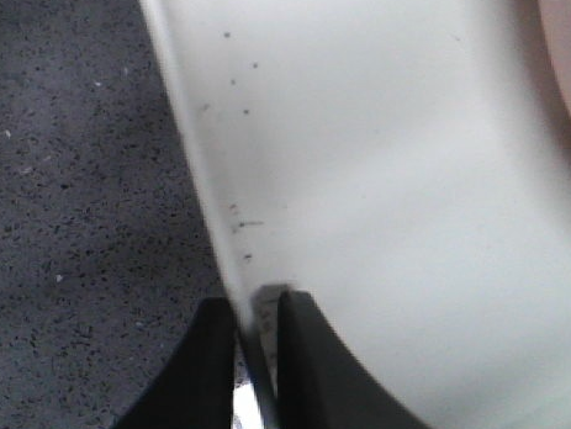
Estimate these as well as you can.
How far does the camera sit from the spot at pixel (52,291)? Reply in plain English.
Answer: The spot at pixel (52,291) sits about 10.9 inches away.
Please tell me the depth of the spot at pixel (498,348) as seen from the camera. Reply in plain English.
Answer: Roughly 5.8 inches.
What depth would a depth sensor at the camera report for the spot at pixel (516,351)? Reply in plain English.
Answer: Depth: 5.9 inches.
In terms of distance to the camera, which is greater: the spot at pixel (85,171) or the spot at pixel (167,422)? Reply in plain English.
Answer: The spot at pixel (85,171) is further.
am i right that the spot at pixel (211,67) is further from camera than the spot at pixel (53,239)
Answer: no
